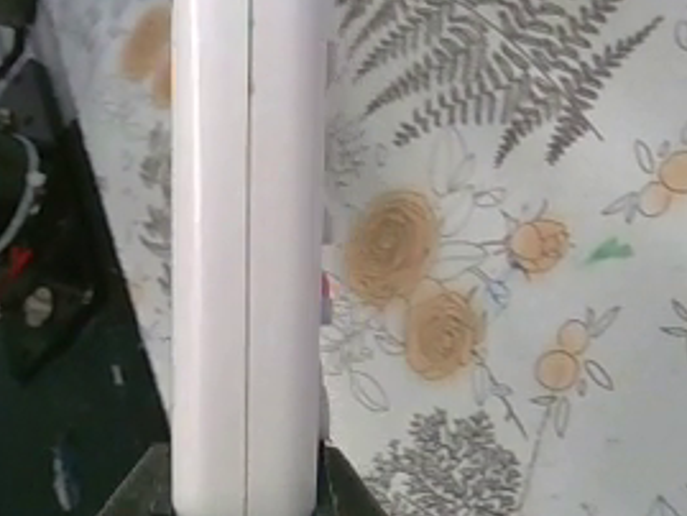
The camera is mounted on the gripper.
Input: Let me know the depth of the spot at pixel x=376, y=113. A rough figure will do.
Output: Around 36cm.
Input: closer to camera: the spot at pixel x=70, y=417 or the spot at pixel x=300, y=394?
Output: The spot at pixel x=300, y=394.
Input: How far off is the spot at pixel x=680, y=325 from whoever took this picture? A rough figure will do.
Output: Around 26cm.
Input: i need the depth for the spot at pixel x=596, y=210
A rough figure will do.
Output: Around 28cm.
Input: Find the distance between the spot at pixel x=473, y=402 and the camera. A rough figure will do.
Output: Around 29cm.
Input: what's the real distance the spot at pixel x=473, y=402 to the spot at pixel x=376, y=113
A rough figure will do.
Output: Around 12cm.
